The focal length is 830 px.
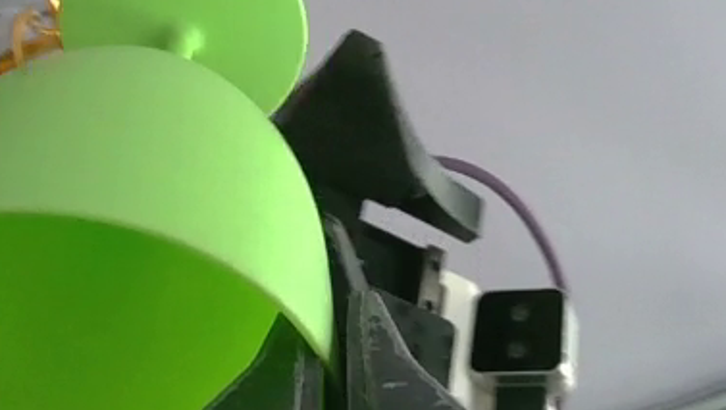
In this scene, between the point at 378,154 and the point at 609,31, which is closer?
the point at 378,154

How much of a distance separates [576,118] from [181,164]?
0.756 m

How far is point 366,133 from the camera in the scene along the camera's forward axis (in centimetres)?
31.1

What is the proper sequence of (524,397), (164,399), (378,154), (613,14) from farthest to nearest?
(613,14) > (524,397) > (378,154) > (164,399)

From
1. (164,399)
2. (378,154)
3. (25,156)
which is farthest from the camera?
(378,154)

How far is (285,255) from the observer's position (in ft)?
0.382

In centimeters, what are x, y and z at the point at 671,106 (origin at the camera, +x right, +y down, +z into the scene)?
(30.5, -9.7, 82.5)

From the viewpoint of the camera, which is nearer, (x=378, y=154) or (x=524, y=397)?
(x=378, y=154)

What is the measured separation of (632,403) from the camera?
0.891 m

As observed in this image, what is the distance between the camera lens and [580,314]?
0.870 meters

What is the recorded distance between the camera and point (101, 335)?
158mm

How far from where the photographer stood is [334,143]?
0.319 metres

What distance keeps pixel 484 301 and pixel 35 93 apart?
0.932ft

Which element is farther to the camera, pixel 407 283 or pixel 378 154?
pixel 407 283

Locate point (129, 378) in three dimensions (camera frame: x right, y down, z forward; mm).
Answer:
(-44, 33, 156)

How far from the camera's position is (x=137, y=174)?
0.109 metres

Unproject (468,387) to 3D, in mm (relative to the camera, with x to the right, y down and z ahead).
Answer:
(46, 80, 363)

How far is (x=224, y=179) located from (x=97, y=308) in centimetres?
5.8

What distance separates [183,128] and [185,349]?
0.054 meters

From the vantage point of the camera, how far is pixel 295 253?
120mm

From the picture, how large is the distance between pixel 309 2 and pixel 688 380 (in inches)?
21.91

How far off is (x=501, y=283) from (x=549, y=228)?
75mm

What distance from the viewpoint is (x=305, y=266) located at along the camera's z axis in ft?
0.395
